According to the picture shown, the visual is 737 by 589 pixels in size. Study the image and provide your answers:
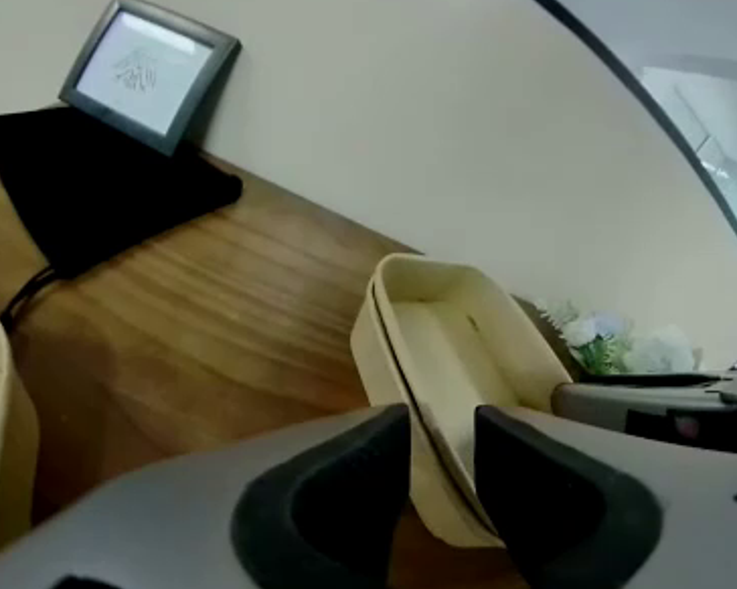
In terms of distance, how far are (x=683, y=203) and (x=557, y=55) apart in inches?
9.52

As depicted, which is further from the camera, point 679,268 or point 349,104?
point 679,268

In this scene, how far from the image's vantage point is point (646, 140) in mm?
199

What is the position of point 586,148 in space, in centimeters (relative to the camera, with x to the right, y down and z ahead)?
(20.1, -13.7, 22.0)

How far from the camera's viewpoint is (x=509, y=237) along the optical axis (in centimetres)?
29.1

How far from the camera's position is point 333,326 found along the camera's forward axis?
20.1 centimetres

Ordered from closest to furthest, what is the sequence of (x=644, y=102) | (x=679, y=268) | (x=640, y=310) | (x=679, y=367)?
1. (x=644, y=102)
2. (x=679, y=367)
3. (x=679, y=268)
4. (x=640, y=310)

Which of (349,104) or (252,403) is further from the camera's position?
(349,104)

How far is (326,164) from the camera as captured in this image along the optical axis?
10.52 inches

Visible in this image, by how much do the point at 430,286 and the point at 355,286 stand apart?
6.9 cm

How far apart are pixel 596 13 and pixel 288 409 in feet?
1.21

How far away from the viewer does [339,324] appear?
20.4 centimetres

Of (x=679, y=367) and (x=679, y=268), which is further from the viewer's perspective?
(x=679, y=268)

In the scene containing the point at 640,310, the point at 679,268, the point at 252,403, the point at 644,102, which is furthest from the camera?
the point at 640,310

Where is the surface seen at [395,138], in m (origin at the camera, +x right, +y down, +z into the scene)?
(0.020, -0.135, 0.245)

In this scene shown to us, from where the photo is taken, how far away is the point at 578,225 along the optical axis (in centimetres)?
27.1

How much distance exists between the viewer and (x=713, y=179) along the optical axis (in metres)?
0.20

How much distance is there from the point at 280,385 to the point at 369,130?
0.21 meters

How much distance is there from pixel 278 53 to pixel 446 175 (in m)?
0.18

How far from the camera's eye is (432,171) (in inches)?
10.17

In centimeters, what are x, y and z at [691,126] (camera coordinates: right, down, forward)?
(33.5, -17.4, 18.0)

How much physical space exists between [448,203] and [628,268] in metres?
0.26

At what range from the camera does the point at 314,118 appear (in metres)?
0.24
